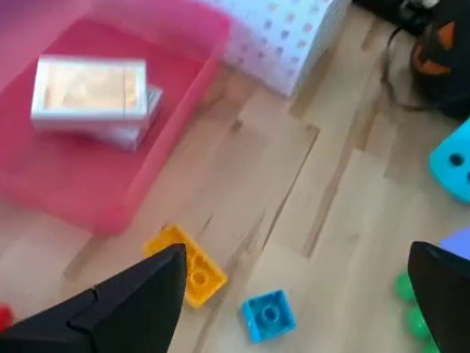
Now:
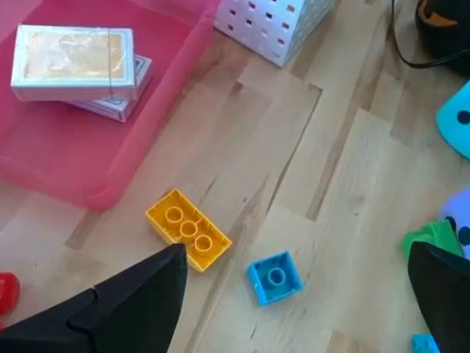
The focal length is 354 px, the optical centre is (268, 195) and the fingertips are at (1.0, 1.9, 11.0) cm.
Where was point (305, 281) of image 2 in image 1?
[298, 320]
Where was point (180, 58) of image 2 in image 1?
[192, 89]
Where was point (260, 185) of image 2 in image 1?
[257, 221]
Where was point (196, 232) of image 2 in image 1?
[192, 266]
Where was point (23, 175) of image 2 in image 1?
[34, 199]
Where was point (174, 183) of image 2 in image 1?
[174, 216]
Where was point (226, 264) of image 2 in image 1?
[221, 300]
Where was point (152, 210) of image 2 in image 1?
[151, 243]
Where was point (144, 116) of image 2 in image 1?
[158, 143]
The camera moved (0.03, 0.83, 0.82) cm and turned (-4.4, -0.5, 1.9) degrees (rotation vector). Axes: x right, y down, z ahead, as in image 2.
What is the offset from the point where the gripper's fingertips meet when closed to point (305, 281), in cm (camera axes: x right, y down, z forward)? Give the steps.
In image 1: (298, 320)
Lens distortion: small
With the camera's turn undone = (298, 320) rotated by (4.4, 0.5, -1.9) degrees = (304, 289)
Disparity in y = 289 - 281 = 8 px, too small to triangulate
Depth by eye ≈ 29.7 cm
Right of the camera = (x - centre x) * depth / focal length = (305 - 268) * 29.7 / 354 = 3.1 cm
Down from the camera = (y - centre y) * depth / focal length = (281 - 195) * 29.7 / 354 = 7.2 cm
From the fingertips = (right, down, depth) - fingertips = (3.1, 7.2, 29.7) - (1.0, 1.9, 11.0) = (2.1, 5.3, 18.7) cm
Would closing now pinch that exact spot? no
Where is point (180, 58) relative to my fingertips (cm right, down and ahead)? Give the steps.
In image 1: (192, 89)
Lens distortion: small
With the camera's turn undone = (192, 89) rotated by (4.4, 0.5, -1.9) degrees = (189, 61)
Disparity in x = 189 - 180 = 9 px, too small to triangulate
Depth by eye ≈ 28.4 cm
Right of the camera = (x - centre x) * depth / focal length = (180 - 268) * 28.4 / 354 = -7.1 cm
Down from the camera = (y - centre y) * depth / focal length = (58 - 195) * 28.4 / 354 = -11.0 cm
From the fingertips = (right, down, depth) - fingertips = (-7.1, -11.0, 28.4) - (1.0, 1.9, 11.0) = (-8.1, -12.9, 17.4) cm
Would closing now pinch that exact spot? no
